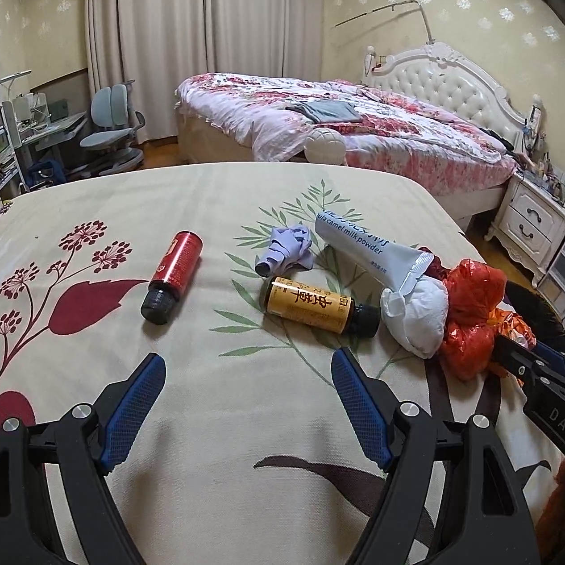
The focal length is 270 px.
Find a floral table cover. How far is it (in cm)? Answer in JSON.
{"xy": [247, 465], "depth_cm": 11.0}
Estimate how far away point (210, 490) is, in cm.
10.1
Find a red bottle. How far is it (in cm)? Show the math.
Location: (177, 265)
Opposite edges: (156, 269), (187, 285)
Size in the image = sqrt((187 - 156)**2 + (285 - 269)**2) = 35 px
Actual size ~ 2.3 cm
Distance = focal length * actual size / size in the image = 270 * 2.3 / 35 = 17.7 cm
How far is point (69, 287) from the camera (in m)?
0.196
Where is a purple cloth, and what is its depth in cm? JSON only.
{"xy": [289, 247], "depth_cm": 19.1}
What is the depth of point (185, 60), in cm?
191.5
